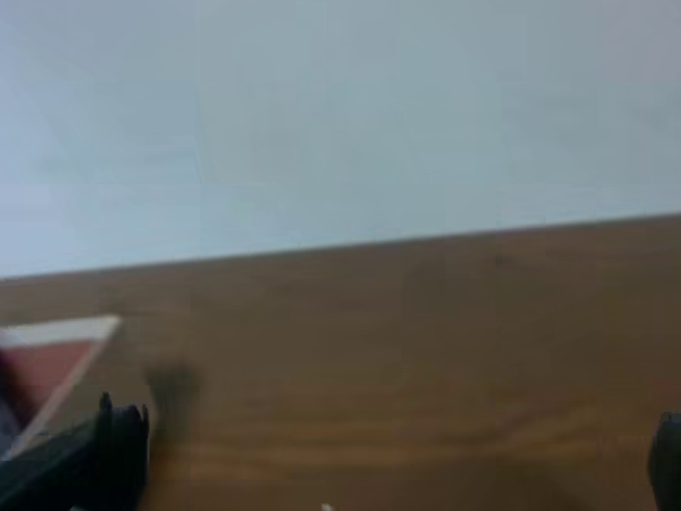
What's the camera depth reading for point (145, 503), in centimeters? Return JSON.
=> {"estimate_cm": 33.1}
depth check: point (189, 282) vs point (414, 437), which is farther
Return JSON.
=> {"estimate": "point (189, 282)"}
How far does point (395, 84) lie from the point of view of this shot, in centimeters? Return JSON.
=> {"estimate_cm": 54.8}
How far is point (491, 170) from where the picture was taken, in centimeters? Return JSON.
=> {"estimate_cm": 57.7}
